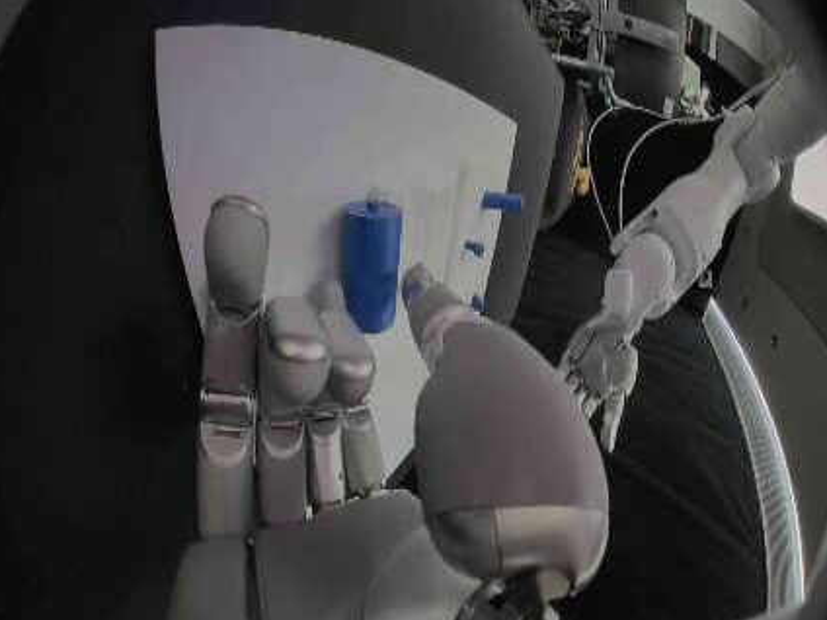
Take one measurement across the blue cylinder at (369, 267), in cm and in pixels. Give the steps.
Physical size ≈ 3.3 cm
Edges: (340, 267), (398, 267)
Size in the image = 398 − 340 = 58 px
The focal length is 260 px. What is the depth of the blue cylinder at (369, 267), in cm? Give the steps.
Depth = focal length × physical size ÷ size in the image = 260 × 3.3 ÷ 58 = 14.8 cm
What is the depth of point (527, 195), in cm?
44.8
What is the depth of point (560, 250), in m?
2.20
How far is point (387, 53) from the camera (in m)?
0.12
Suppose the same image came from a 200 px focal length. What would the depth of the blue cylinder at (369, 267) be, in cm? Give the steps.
Depth = focal length × physical size ÷ size in the image = 200 × 3.3 ÷ 58 = 11.4 cm
